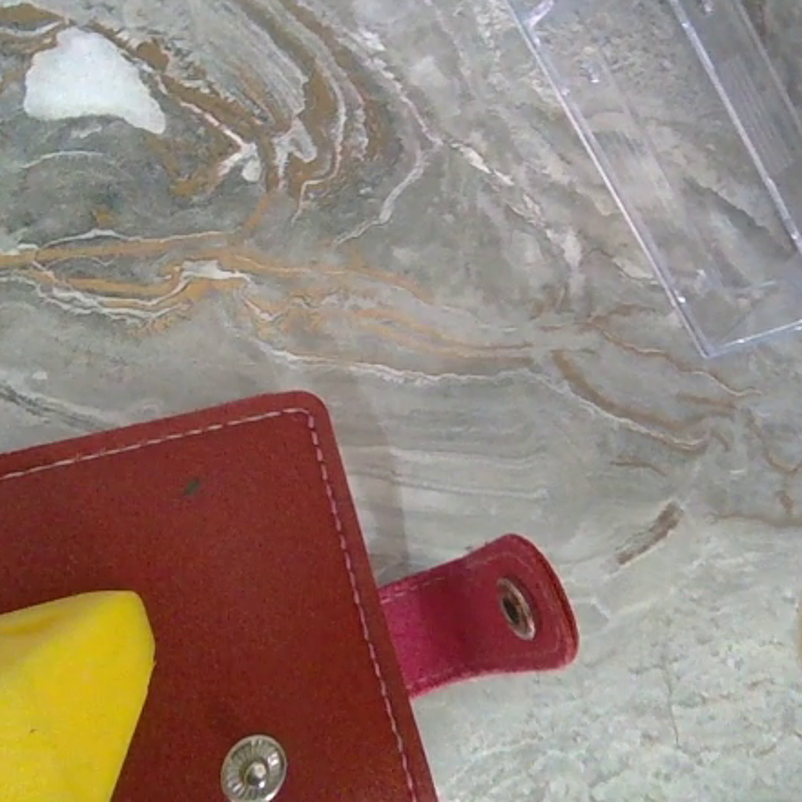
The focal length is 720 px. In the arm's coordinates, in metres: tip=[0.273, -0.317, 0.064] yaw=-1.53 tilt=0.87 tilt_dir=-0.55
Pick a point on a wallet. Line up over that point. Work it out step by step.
Wallet: pixel (215, 511)
Going straight down, the gripper lands at: (402, 616)
Offset right in the picture ≈ -0.030 m
Offset up in the picture ≈ 0.016 m
Picture right, in the arm's axes = (cos(yaw), sin(yaw)) = (cos(-1.53), sin(-1.53)) = (0.041, -0.999)
Picture up, in the arm's axes = (-sin(yaw), cos(yaw)) = (0.999, 0.041)
Move = offset right × picture right + offset up × picture up = -0.030 × (0.041, -0.999) + 0.016 × (0.999, 0.041) = (0.015, 0.031) m
Goal = tip + move = (0.273, -0.317) + (0.015, 0.031) = (0.288, -0.286) m
Length of the move = √(0.015² + 0.031²) = 0.034 m
Lined up already (within 0.02 m)? 0.034 ≥ 0.02, so no
